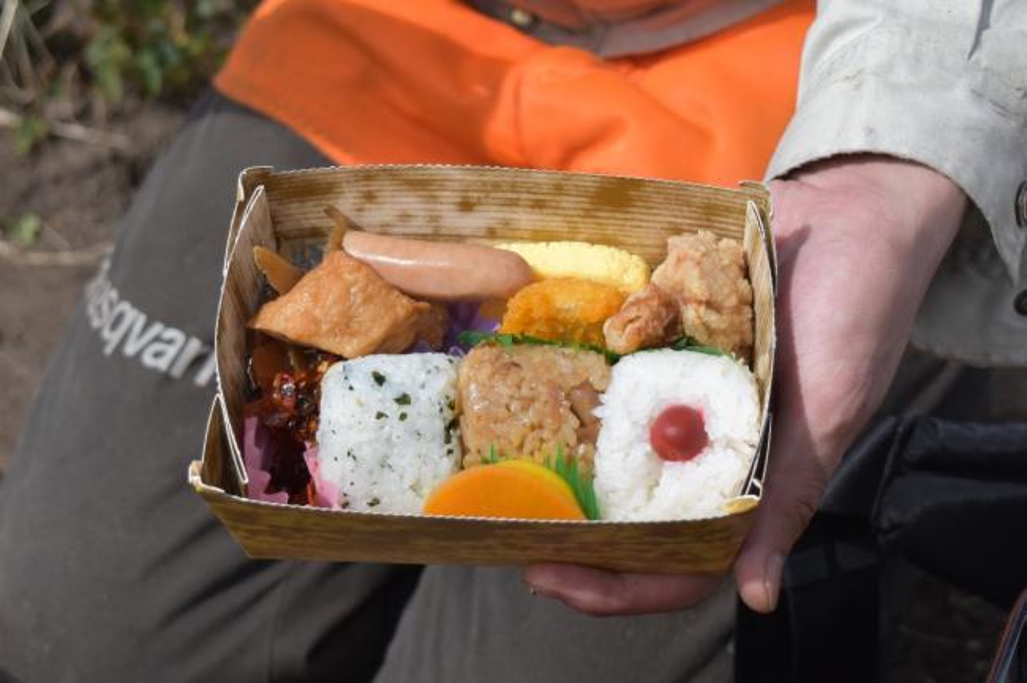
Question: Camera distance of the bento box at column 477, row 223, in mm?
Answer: 519 millimeters

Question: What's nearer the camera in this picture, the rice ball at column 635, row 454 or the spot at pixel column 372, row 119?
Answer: the rice ball at column 635, row 454

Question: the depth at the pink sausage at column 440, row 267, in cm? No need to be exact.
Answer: 50 centimeters

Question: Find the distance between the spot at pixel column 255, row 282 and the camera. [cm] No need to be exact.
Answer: 51 centimeters

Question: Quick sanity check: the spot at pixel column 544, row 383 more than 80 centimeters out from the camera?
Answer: no

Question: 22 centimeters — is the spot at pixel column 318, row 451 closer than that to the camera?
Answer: no

